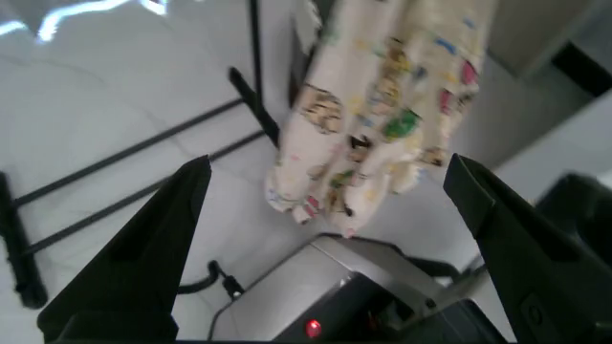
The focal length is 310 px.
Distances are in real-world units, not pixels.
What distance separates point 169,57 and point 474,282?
1120 millimetres

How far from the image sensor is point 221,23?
1.179 m

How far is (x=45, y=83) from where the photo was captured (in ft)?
3.231

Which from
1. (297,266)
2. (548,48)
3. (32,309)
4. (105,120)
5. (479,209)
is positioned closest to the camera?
(479,209)

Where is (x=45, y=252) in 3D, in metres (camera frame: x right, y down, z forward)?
(-0.642, 0.196, 0.764)

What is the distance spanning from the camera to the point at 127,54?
1.069m

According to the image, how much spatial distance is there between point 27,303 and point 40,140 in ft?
1.517

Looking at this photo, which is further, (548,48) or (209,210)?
(548,48)

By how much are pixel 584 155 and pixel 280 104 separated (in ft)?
2.583

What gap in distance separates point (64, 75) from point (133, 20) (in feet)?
1.054

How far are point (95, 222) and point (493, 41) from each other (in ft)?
4.889

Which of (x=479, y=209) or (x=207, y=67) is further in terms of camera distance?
(x=207, y=67)

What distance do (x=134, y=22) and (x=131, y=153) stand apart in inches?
22.36

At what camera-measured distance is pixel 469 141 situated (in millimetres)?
1045

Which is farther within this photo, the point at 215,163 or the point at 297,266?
the point at 215,163

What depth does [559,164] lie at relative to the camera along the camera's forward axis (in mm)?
668

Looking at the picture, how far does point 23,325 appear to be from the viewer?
0.695 m

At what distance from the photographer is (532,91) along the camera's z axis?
1183 mm

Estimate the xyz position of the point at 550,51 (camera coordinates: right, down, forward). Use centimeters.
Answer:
(85.9, -42.9, 107.3)

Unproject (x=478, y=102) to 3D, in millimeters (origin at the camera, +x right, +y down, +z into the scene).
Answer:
(630, -257, 1116)

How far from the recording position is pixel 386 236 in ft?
2.847

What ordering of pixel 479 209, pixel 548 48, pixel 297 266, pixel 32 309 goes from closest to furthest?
1. pixel 479 209
2. pixel 297 266
3. pixel 32 309
4. pixel 548 48

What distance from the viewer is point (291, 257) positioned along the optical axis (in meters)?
0.567
